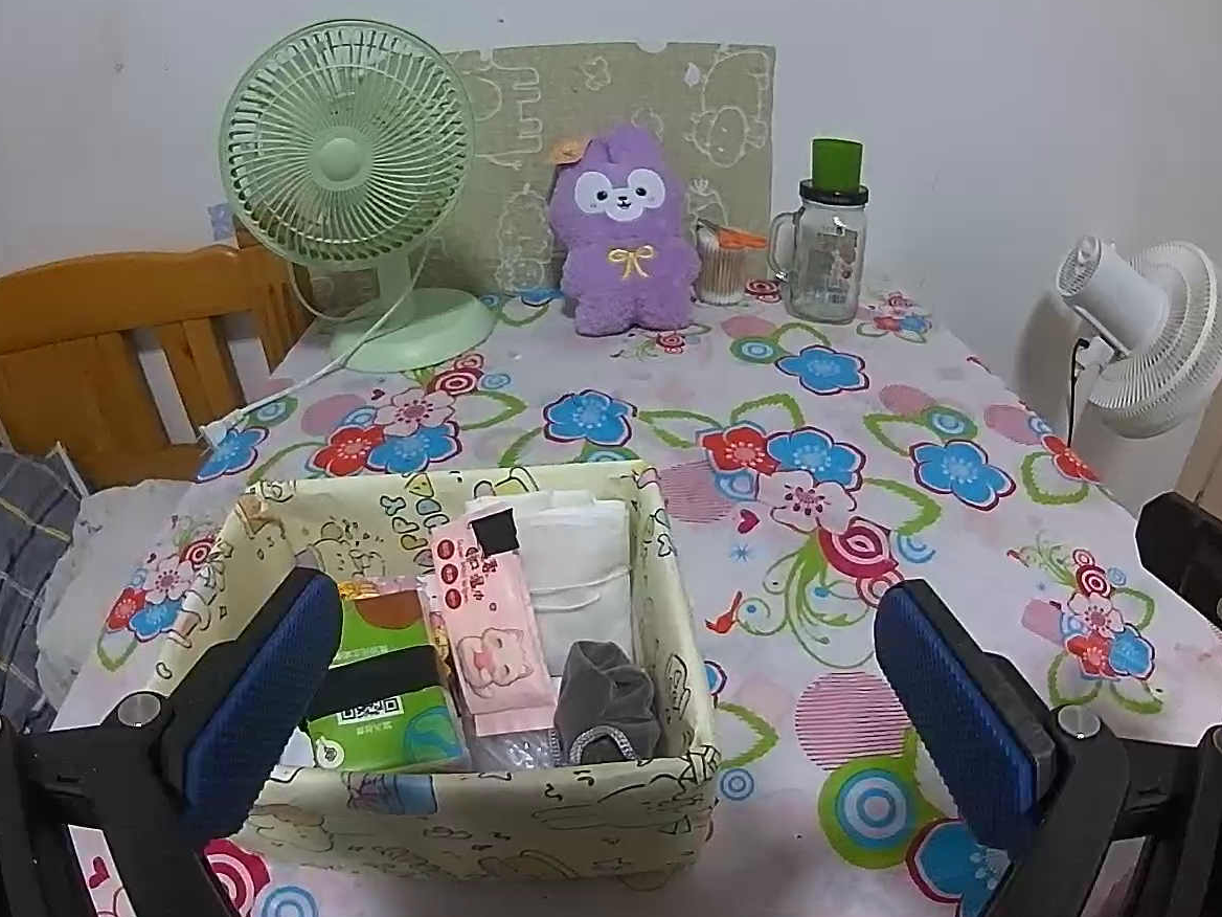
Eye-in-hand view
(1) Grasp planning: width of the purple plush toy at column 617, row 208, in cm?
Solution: The purple plush toy at column 617, row 208: about 12.5 cm.
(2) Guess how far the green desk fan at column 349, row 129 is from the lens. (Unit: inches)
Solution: The depth is 17.5 in.
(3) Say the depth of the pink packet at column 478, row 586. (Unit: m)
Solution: I'd say 0.250 m.
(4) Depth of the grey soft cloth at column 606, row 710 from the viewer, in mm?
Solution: 207 mm, roughly.
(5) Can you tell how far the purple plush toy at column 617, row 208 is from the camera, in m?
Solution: 0.621 m from the camera.
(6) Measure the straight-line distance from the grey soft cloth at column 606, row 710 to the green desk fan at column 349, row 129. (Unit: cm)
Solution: roughly 44.2 cm
